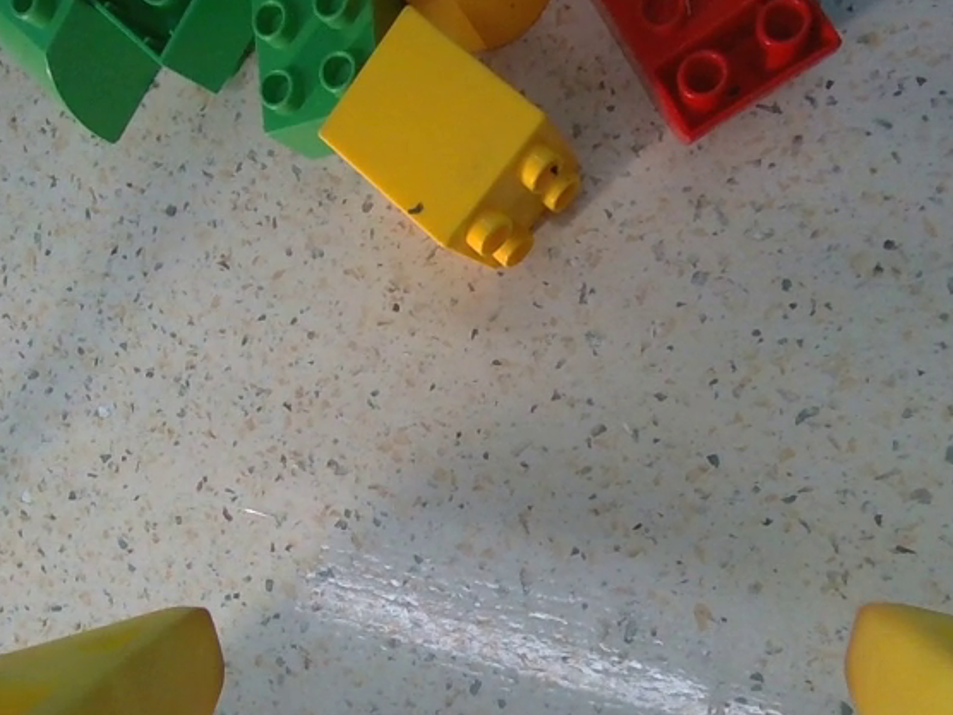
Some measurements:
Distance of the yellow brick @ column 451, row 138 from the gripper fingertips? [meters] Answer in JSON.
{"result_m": 0.093}
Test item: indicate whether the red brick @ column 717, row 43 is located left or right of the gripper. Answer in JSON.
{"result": "right"}
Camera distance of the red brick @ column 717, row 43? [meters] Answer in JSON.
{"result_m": 0.128}
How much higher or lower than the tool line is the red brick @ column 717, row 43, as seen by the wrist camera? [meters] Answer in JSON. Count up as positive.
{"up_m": 0.076}
